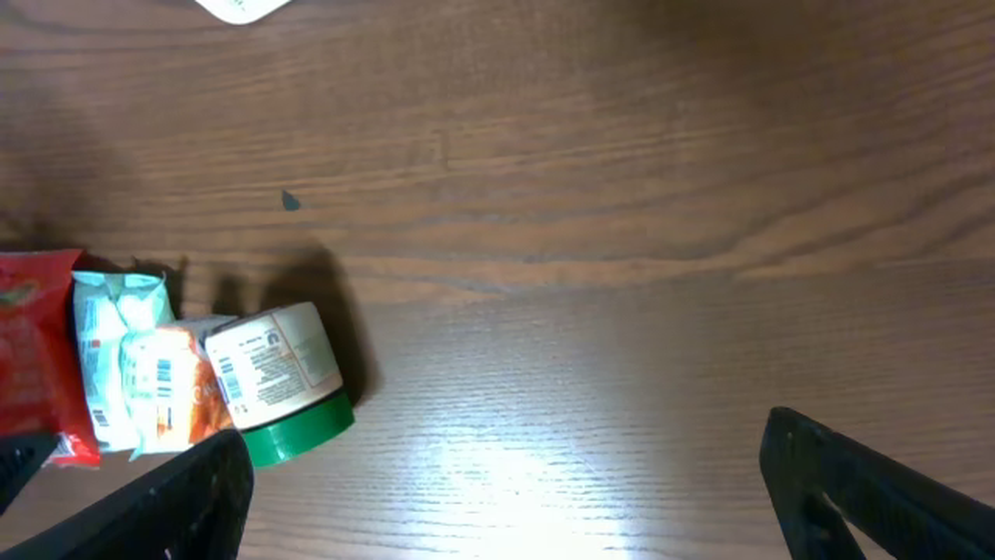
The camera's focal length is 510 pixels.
Question: How much does the wrist need to advance for the fingertips to be even with the red snack bag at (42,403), in mm? Roughly is fine.
Answer: 207 mm in the pointing direction.

Question: The red snack bag, left of the hand or right of it?
Answer: Confirmed: left.

Question: If you want to line up with the pale green packet at (118,301), is it a left or a right move?
Answer: Left!

Question: gripper pushed 120 mm where it points... still short of the pale green packet at (118,301)?
Answer: yes

